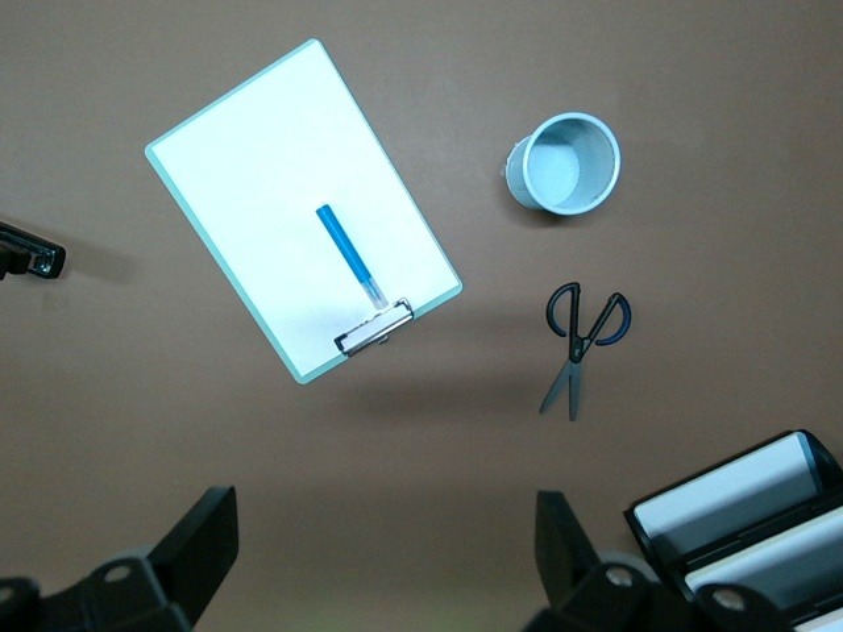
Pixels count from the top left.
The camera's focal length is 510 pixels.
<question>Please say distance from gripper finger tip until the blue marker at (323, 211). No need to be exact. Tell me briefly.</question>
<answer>Around 43 cm, I'd say.</answer>
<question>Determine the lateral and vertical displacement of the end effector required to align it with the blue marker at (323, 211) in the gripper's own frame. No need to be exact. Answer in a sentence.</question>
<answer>Move the gripper 9 cm to the left and 13 cm up.</answer>
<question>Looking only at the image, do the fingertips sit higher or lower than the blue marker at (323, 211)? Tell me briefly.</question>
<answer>The fingertips are lower in the image.</answer>
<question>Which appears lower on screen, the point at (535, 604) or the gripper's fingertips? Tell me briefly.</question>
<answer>The point at (535, 604) is lower in the photo.</answer>
